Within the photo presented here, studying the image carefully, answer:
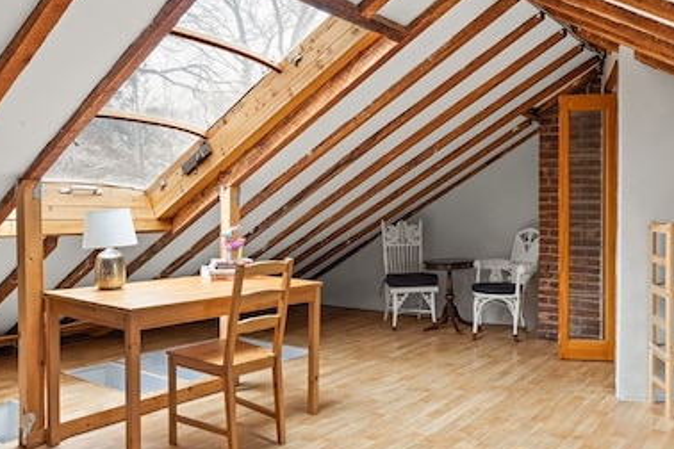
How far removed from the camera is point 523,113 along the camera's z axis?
5.60m

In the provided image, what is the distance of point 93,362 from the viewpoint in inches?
189

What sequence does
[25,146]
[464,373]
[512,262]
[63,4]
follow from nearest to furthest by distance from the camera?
[63,4]
[25,146]
[464,373]
[512,262]

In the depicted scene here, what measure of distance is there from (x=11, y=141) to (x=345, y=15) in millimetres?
1714

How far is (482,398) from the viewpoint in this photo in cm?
389

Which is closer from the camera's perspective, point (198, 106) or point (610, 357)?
point (198, 106)

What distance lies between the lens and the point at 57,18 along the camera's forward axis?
236 cm

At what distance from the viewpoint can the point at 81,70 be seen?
277 centimetres

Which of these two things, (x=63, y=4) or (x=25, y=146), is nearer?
(x=63, y=4)

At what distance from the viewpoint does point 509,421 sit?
347 cm

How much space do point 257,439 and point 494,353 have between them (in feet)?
8.10

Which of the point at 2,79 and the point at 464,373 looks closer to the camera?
the point at 2,79

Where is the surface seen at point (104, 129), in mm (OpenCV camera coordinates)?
(-1417, -587, 3876)

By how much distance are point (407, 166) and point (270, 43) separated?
2.14 meters

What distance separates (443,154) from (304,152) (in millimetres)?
1733

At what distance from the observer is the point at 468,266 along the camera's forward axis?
244 inches

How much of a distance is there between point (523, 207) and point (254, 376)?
3.37 meters

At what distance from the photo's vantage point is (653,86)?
378cm

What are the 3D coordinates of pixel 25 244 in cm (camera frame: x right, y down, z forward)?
(-153, 10, 317)

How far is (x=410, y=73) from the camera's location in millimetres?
4045

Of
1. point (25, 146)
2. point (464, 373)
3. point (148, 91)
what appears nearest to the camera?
point (25, 146)

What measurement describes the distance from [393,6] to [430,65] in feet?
2.50

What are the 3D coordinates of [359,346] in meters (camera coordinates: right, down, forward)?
(0.20, 1.06, 5.40)
